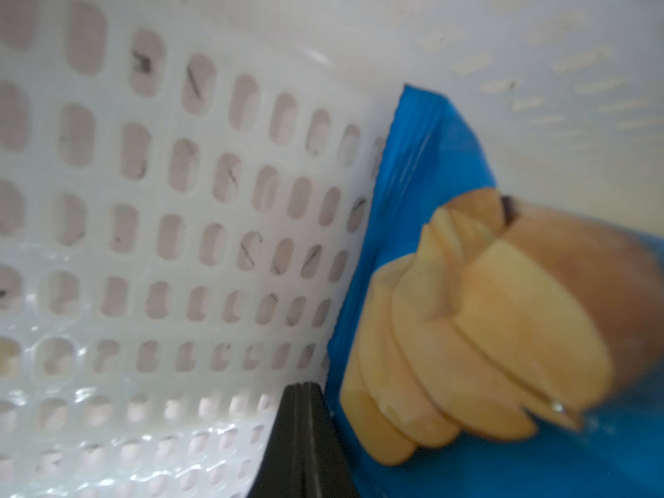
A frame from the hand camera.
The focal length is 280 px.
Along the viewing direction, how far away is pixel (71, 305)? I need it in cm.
approx. 5.5 centimetres
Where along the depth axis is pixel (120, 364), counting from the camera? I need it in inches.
approx. 2.5 inches
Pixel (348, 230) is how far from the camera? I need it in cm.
approx. 8.3 centimetres
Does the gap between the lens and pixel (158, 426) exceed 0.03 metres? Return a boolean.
true
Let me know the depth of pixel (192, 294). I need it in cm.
approx. 6.7 centimetres
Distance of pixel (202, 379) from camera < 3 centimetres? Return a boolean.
false
